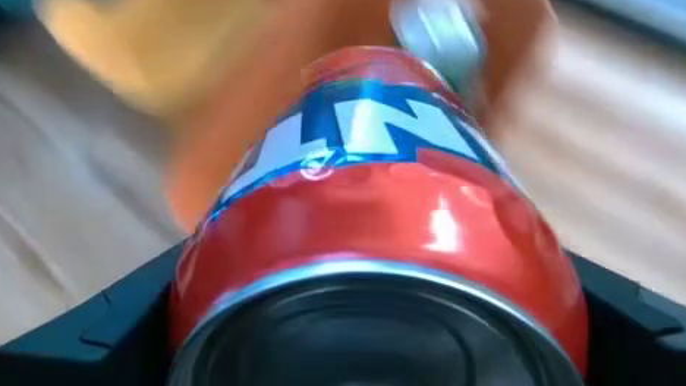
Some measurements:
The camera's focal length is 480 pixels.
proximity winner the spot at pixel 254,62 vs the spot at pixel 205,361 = spot at pixel 205,361
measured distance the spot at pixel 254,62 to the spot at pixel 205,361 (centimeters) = 32.3
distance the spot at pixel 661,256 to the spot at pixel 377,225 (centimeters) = 40.6
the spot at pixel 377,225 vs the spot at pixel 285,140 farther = spot at pixel 285,140
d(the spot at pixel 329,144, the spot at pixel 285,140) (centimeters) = 1.2
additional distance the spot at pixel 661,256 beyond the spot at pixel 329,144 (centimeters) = 31.0
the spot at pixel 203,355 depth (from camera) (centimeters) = 6.3
